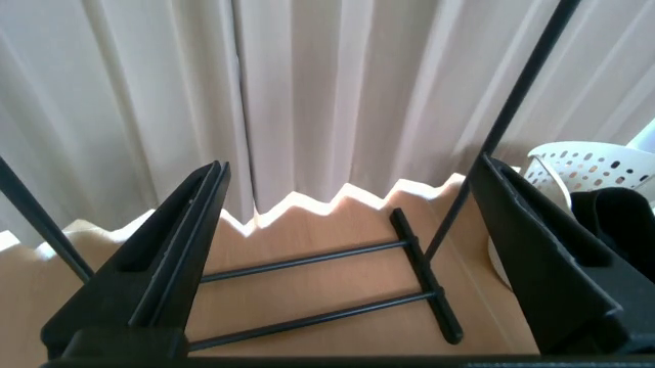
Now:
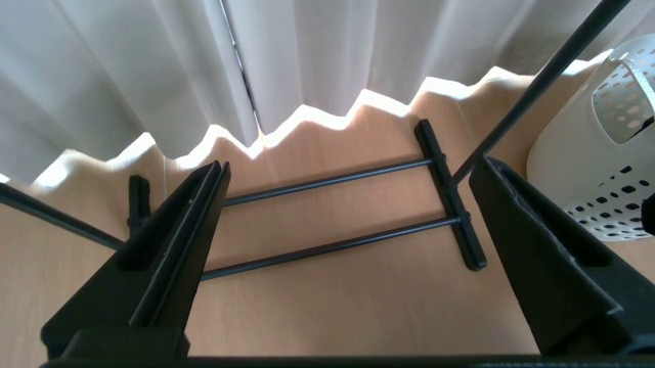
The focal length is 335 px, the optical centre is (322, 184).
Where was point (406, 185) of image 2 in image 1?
[385, 264]
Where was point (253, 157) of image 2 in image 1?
[246, 235]
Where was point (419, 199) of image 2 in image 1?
[397, 277]
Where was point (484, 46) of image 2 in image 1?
[442, 152]
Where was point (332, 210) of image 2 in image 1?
[318, 284]
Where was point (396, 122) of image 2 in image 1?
[374, 212]
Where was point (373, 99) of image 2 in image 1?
[353, 192]
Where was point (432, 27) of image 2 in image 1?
[400, 134]
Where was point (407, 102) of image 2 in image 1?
[383, 196]
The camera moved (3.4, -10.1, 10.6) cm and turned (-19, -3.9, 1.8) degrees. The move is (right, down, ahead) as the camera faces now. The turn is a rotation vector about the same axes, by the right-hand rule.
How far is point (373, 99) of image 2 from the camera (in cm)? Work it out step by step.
Same point in image 1: (353, 192)
Lens distortion: small
Without the rotation = (353, 192) rotated by (19, 3.9, -1.8) degrees = (377, 76)
Shift in y = 76 - 99 = -23 px
Pixels from centre = 76 - 184 = -108 px
Depth = (focal length * move down - pixels from centre * move ahead) / shift = (335 * (-10.1) - (-108) * 10.6) / (-23) = (-3383.5 - (-1144.8)) / (-23) = -2238.7 / (-23) = 97.3 cm
